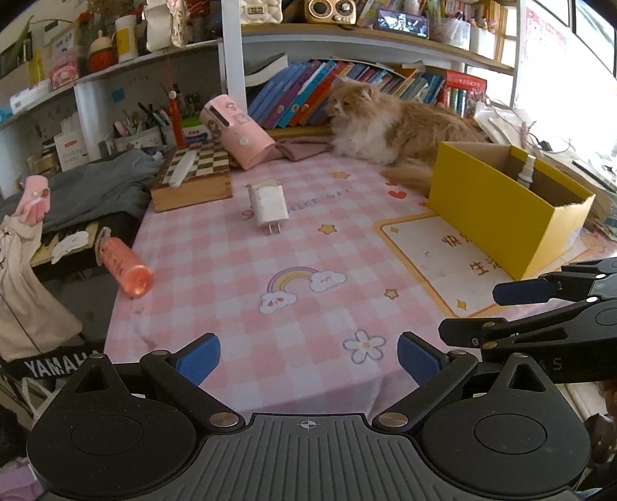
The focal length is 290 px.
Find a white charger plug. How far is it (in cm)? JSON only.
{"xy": [268, 207], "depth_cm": 38.5}
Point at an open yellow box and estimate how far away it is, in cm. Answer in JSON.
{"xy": [501, 208], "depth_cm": 31.8}
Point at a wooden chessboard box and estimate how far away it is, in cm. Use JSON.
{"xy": [192, 177], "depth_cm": 45.6}
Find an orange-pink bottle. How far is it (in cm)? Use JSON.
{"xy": [125, 266], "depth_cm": 28.8}
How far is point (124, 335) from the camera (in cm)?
26.1
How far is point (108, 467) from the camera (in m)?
0.036
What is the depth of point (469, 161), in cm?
34.6
